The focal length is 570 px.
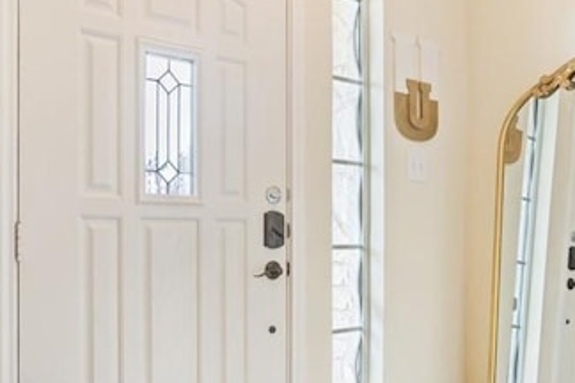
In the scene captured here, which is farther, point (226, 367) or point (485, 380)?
point (485, 380)

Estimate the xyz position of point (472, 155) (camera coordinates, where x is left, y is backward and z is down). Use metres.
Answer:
(-0.92, -2.88, -0.17)

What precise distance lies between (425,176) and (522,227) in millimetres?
488

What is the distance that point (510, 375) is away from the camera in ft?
8.37

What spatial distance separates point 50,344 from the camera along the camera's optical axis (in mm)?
1684

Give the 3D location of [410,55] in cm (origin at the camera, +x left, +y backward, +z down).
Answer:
(-56, -268, -61)

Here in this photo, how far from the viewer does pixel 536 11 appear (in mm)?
2667

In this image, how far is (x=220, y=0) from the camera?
211 cm

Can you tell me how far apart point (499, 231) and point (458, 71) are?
816mm

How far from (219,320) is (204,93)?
0.81 meters

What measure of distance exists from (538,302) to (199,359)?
4.93ft

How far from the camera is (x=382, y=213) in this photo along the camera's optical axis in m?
2.53

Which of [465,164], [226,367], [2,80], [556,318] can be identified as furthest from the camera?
[465,164]

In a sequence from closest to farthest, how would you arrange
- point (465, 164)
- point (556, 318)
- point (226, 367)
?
1. point (226, 367)
2. point (556, 318)
3. point (465, 164)

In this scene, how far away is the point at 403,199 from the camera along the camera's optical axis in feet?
8.56

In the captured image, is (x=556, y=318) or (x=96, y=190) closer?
(x=96, y=190)

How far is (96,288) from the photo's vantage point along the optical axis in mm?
1779

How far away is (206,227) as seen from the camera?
201 cm

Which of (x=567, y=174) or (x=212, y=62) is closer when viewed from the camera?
(x=212, y=62)

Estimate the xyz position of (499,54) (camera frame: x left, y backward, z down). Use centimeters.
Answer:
(-100, -280, -64)

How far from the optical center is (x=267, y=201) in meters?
2.16

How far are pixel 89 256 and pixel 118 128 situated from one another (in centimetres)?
43

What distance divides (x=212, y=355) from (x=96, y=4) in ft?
4.08
